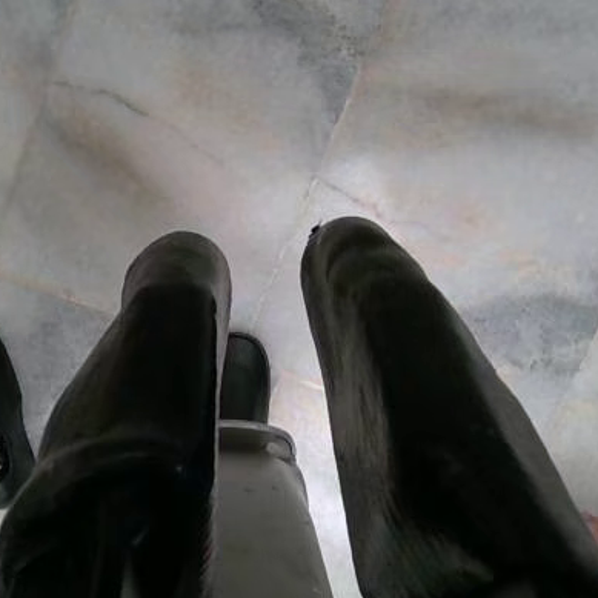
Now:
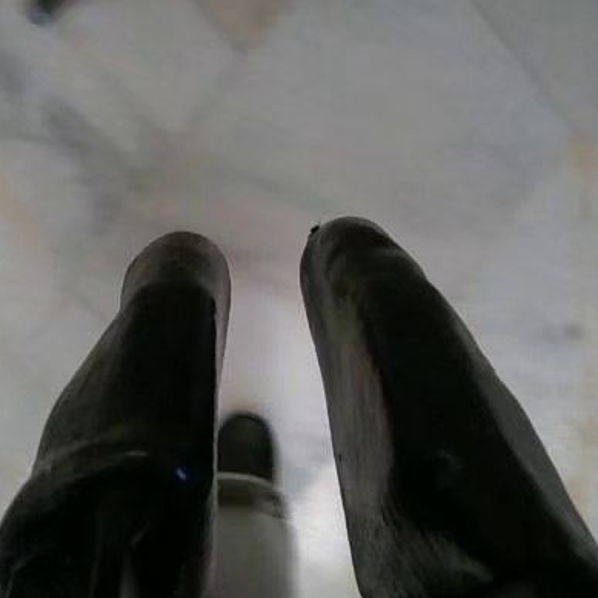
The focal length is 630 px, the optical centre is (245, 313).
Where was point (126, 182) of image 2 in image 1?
[349, 51]
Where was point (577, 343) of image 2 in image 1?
out of view
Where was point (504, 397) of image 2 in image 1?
on the gripper
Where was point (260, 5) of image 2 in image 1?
out of view
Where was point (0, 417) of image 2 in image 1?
[272, 328]
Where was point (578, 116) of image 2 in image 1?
out of view
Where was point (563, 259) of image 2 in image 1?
out of view
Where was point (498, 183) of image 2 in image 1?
out of view
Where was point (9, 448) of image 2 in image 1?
[289, 357]
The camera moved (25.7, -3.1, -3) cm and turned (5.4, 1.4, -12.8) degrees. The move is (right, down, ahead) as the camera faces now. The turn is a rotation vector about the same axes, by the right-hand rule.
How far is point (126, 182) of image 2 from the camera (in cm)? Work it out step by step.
Same point in image 1: (349, 51)
Lens distortion: small
Without the rotation = (349, 51) rotated by (-5.4, -1.4, 12.8) degrees = (377, 145)
Disparity in x = 377 − 126 = 251 px
Pixels from centre = 377 − 245 = 132 px
Depth = (focal length × move right − pixels from centre × move ahead) / disparity = (630 × 25.7 − 132 × (-3)) / 251 = (16191 − (-396)) / 251 = 16587 / 251 = 66.1 cm
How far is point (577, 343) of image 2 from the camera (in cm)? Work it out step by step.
Same point in image 1: out of view, so can't triangulate
Depth ≈ 65.7 cm
